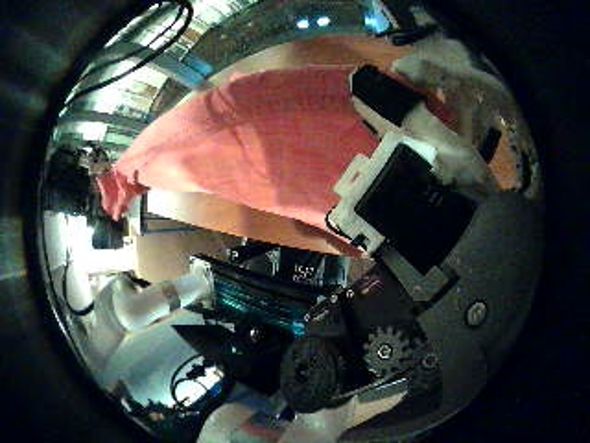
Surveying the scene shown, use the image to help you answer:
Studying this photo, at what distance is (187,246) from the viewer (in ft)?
5.275

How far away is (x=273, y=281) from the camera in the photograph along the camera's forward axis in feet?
1.128

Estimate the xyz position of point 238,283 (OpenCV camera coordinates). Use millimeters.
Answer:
(-148, 191, 368)

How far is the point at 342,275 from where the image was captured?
2.081 feet

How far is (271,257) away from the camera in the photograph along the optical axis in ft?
2.450

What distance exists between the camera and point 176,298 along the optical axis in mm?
289

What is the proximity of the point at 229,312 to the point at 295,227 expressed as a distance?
397 mm

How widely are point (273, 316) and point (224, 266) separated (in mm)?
213

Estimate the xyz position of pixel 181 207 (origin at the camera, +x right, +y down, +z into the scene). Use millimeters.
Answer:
(-361, -34, 391)

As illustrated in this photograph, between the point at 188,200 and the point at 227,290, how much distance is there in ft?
1.013

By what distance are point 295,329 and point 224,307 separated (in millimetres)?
259

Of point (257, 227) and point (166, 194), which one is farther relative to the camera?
point (166, 194)

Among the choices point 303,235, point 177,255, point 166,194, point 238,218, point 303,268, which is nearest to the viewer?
point 303,235

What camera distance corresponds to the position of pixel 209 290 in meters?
0.397

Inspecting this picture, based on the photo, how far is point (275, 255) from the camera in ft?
2.432

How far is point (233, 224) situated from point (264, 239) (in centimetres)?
8.8

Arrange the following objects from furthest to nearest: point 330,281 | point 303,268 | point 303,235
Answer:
point 330,281 > point 303,268 > point 303,235

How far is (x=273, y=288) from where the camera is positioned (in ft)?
1.076

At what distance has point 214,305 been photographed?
0.405 metres

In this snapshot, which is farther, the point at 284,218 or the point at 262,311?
the point at 262,311

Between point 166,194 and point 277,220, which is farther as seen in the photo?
point 166,194

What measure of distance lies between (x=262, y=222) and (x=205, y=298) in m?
0.384

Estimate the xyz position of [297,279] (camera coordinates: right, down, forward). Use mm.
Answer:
(21, 165, 352)
